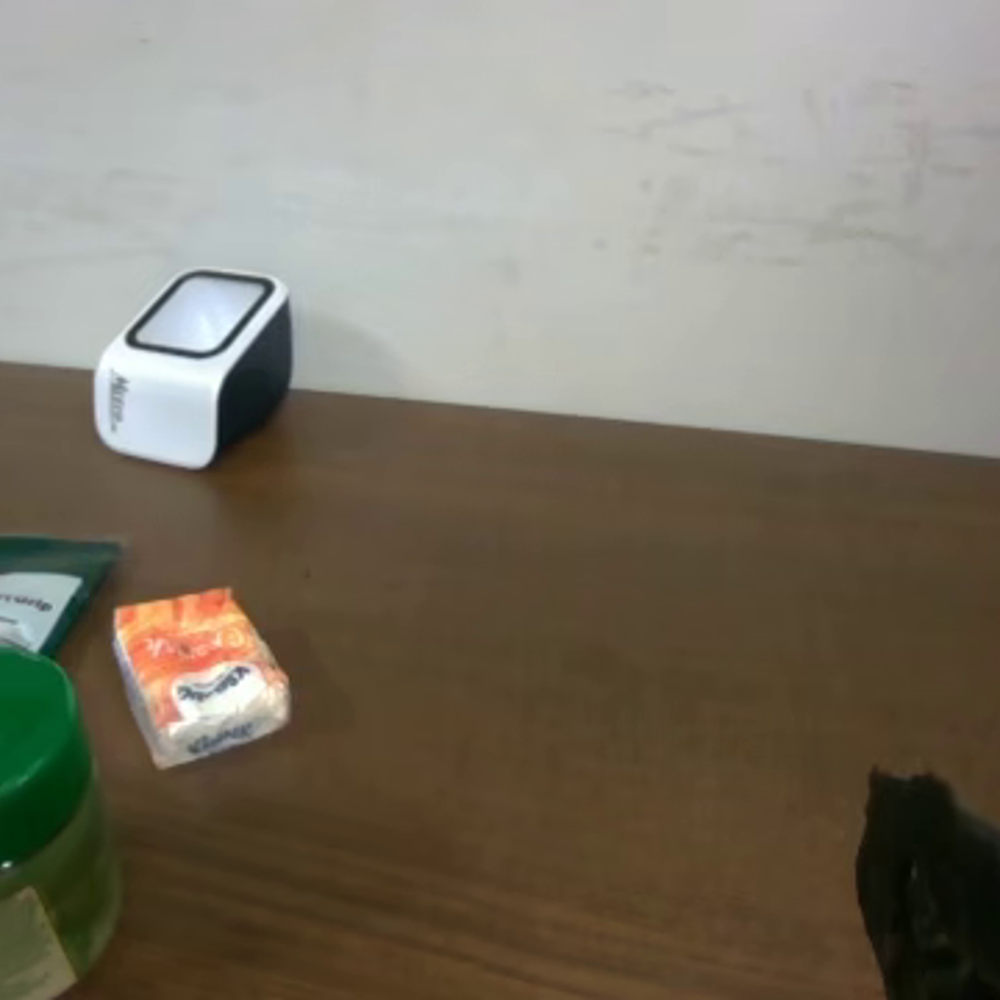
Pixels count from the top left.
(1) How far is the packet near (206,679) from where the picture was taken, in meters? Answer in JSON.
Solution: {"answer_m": 0.337}
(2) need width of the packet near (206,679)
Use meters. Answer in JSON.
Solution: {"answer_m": 0.053}
